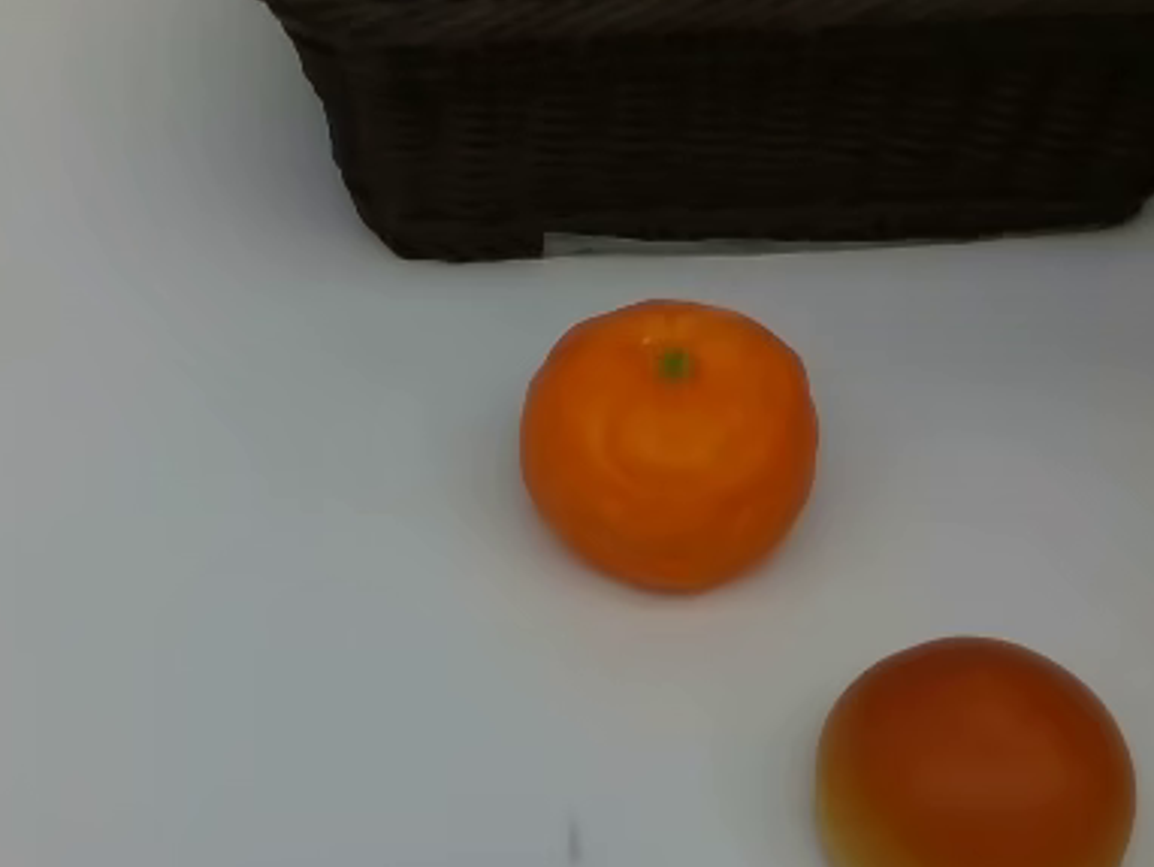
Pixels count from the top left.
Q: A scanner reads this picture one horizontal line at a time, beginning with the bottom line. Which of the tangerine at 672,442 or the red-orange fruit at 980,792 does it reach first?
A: the red-orange fruit
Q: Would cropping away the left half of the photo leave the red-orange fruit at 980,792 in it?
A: yes
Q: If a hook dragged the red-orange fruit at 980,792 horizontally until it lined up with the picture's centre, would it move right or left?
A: left
